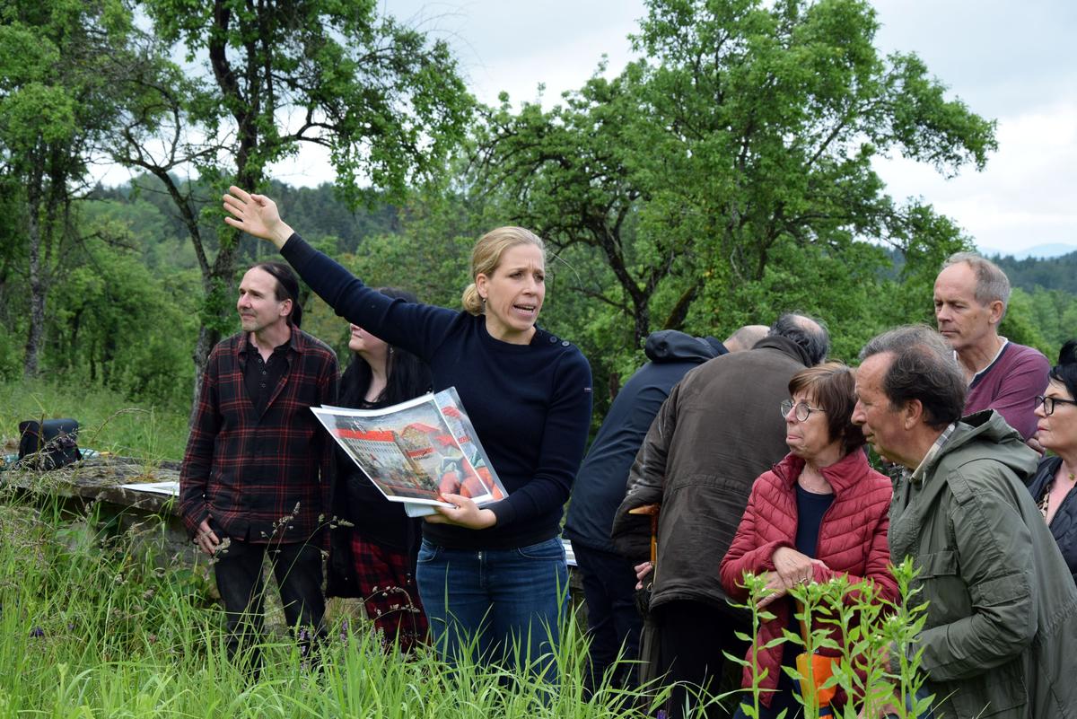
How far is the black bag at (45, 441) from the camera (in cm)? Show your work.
Opposite edges: (17, 455), (82, 455)
Physical size: about 33.2 cm
Apparent size = 82 - 17 = 65 px
Focal length: about 990 px
Distance = focal length * physical size / apparent size = 990 * 33.2 / 65 = 505.7 cm
